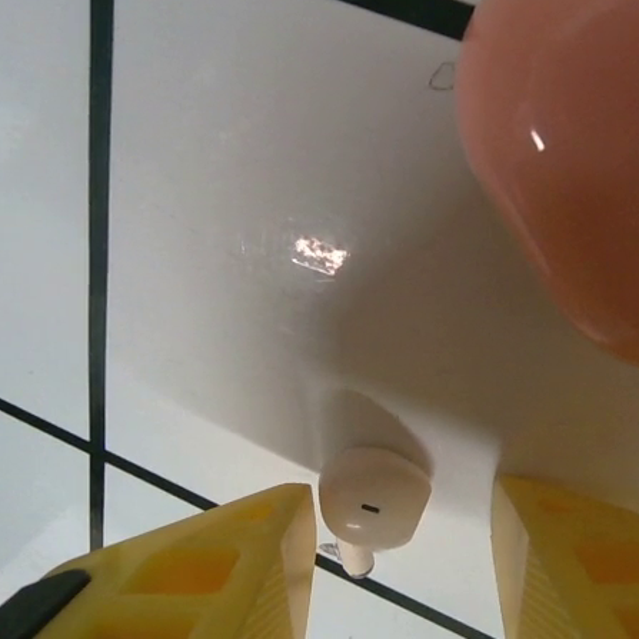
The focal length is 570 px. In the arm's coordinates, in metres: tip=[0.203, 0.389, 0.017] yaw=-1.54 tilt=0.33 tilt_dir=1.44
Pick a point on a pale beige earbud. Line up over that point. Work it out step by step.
Pale beige earbud: at (375, 492)
Going straight down, the gripper lands at: (400, 510)
Offset right in the image ~ -0.003 m
Offset up in the image ~ 0.007 m
Image right, in the arm's axes = (cos(yaw), sin(yaw)) = (cos(-1.54), sin(-1.54)) = (0.031, -1.000)
Image up, in the arm's axes = (-sin(yaw), cos(yaw)) = (1.000, 0.031)
Move = offset right * image right + offset up * image up = -0.003 * (0.031, -1.000) + 0.007 * (1.000, 0.031) = (0.007, 0.003) m
Goal = tip + move = (0.203, 0.389) + (0.007, 0.003) = (0.210, 0.392) m
Length of the move = sqrt(0.007**2 + 0.003**2) = 0.008 m
Lined up before the move (within 0.02 m)? 0.008 < 0.02, so yes
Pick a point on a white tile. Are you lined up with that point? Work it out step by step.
White tile: at (9, 27)
Going straight down, the gripper lands at: (400, 510)
Offset right in the image ~ -0.059 m
Offset up in the image ~ 0.074 m
Image right, in the arm's axes = (cos(yaw), sin(yaw)) = (cos(-1.54), sin(-1.54)) = (0.031, -1.000)
Image up, in the arm's axes = (-sin(yaw), cos(yaw)) = (1.000, 0.031)
Move = offset right * image right + offset up * image up = -0.059 * (0.031, -1.000) + 0.074 * (1.000, 0.031) = (0.072, 0.061) m
Goal = tip + move = (0.203, 0.389) + (0.072, 0.061) = (0.275, 0.450) m
Length of the move = sqrt(0.072**2 + 0.061**2) = 0.094 m
Lined up (within 0.02 m)? 0.094 >= 0.02, so no
